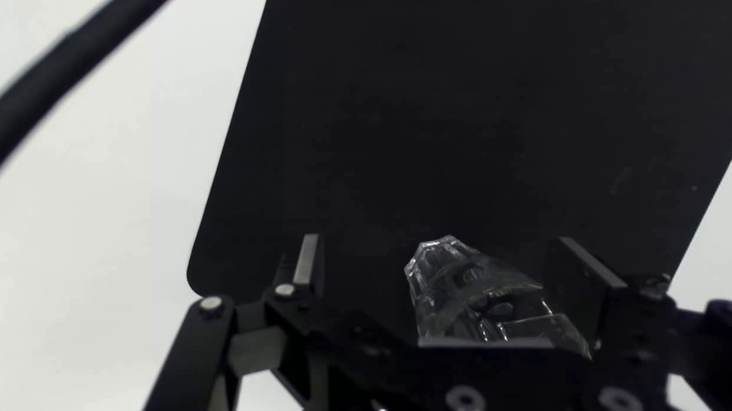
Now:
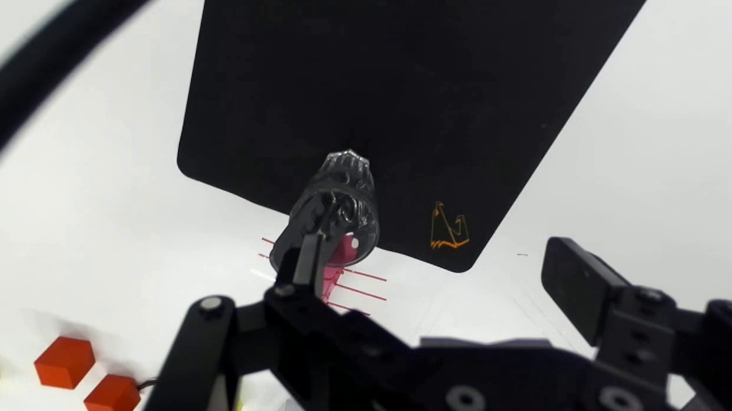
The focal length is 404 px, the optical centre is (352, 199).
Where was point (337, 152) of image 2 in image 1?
[431, 242]
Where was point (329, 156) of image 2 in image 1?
[421, 247]
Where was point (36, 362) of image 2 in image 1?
out of view
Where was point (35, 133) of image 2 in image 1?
out of view
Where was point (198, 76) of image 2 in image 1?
[234, 145]
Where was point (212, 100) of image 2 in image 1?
[251, 178]
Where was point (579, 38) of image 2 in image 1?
[727, 78]
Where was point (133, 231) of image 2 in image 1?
[99, 395]
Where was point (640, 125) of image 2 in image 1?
out of view
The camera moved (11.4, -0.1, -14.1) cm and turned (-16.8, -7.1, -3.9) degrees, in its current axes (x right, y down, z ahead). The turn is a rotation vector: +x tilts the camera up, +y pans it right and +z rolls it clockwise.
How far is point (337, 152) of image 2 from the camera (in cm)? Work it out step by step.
In image 1: (431, 242)
Lens distortion: small
With the camera's turn undone = (431, 242) rotated by (16.8, 7.1, 3.9) degrees = (487, 129)
Parallax in x = 487 − 337 = 150 px
Pixels from centre = 487 − 352 = 135 px
Depth = (focal length × move right − pixels from centre × move ahead) / parallax = (404 × 11.4 − 135 × (-14.1)) / 150 = (4605.6 − (-1903.5)) / 150 = 6509.1 / 150 = 43.4 cm
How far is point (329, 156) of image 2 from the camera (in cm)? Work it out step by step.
In image 1: (421, 247)
Lens distortion: small
With the camera's turn undone = (421, 247) rotated by (16.8, 7.1, 3.9) degrees = (475, 134)
Parallax in x = 475 − 329 = 146 px
Pixels from centre = 475 − 352 = 123 px
Depth = (focal length × move right − pixels from centre × move ahead) / parallax = (404 × 11.4 − 123 × (-14.1)) / 146 = (4605.6 − (-1734.3)) / 146 = 6339.9 / 146 = 43.4 cm
